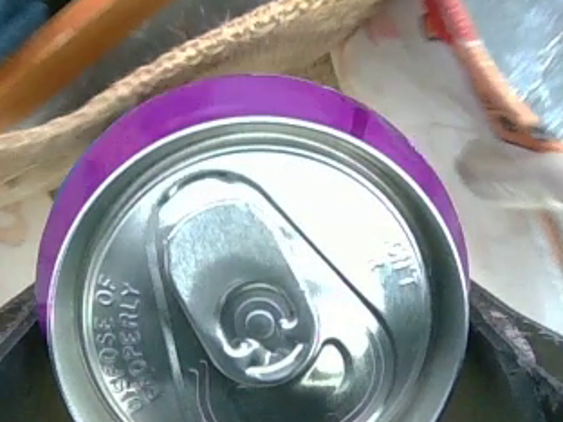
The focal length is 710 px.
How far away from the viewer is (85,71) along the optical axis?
0.25m

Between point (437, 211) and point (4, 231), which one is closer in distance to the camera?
point (437, 211)

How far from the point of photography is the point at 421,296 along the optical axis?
0.319 ft

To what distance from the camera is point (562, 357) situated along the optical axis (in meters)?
0.09

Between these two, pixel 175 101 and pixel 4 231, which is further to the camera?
pixel 4 231

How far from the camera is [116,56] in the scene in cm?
25.5

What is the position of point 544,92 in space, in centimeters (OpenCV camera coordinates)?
(9.7, -4.4, 26.1)

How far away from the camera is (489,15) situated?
25.7cm

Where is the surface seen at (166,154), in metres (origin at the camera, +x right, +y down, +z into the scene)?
(-0.015, -0.007, 0.091)

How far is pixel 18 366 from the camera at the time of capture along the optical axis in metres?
0.10

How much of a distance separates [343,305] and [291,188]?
0.02m

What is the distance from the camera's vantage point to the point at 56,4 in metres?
0.21

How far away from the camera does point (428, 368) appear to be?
9.9 cm

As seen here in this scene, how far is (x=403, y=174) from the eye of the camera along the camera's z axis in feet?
0.30

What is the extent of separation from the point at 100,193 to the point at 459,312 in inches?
2.00

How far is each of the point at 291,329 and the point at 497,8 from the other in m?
0.20

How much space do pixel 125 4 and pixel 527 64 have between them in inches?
5.78

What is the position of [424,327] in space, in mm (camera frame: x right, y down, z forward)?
(20, 16, 98)

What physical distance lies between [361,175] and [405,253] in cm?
1.2

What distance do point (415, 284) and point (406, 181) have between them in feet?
0.05

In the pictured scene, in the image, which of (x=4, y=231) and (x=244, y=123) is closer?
(x=244, y=123)
